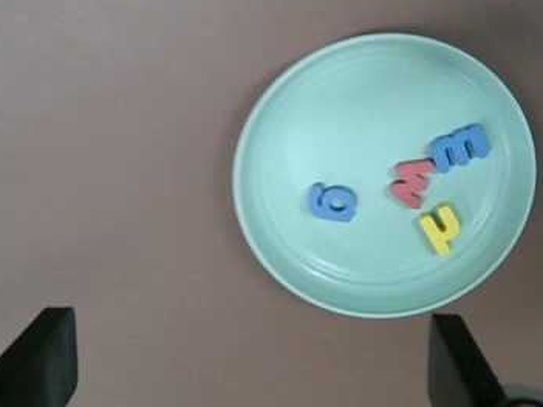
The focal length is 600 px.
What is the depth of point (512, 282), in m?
0.44
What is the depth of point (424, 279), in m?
0.43
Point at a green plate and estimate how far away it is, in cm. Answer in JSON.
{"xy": [365, 106], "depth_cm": 40.6}
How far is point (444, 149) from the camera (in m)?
0.41
